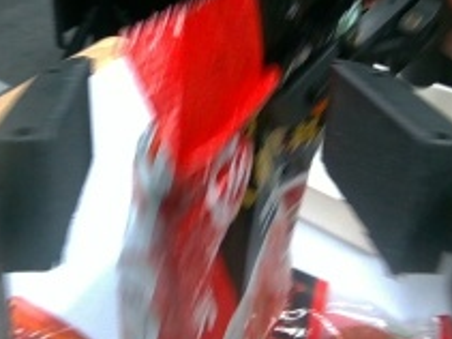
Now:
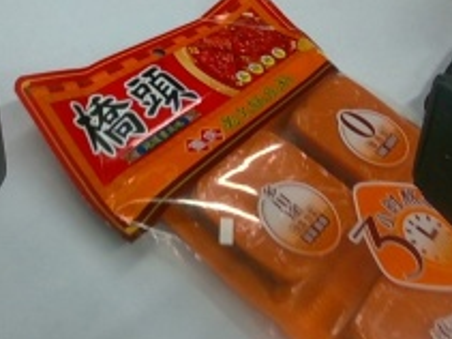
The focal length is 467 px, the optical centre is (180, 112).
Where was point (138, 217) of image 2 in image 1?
out of view
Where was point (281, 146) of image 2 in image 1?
out of view
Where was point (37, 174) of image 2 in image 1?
out of view
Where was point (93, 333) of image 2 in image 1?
out of view
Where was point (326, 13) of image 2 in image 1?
[108, 277]
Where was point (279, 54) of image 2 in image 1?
out of view
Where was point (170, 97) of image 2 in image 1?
out of view
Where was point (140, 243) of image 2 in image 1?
out of view
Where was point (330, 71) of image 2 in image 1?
out of view
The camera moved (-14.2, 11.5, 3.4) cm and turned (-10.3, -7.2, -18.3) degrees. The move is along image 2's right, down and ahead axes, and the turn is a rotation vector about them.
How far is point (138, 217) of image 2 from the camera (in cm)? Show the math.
In image 1: out of view, so can't triangulate
Depth by eye: about 18.9 cm
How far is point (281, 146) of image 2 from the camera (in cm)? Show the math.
In image 1: out of view, so can't triangulate
Depth by eye: about 21.8 cm
